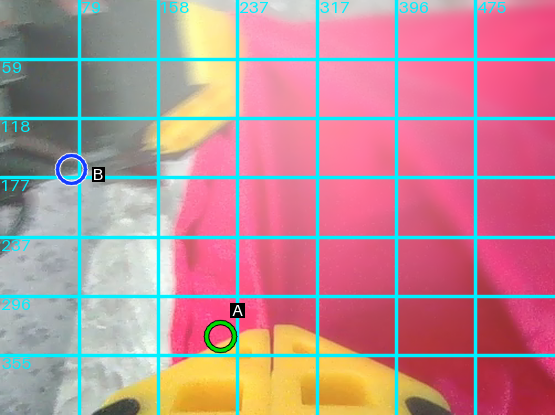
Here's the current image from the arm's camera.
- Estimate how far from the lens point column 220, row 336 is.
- About 432 millimeters from the camera.
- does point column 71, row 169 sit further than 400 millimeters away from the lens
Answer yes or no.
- no
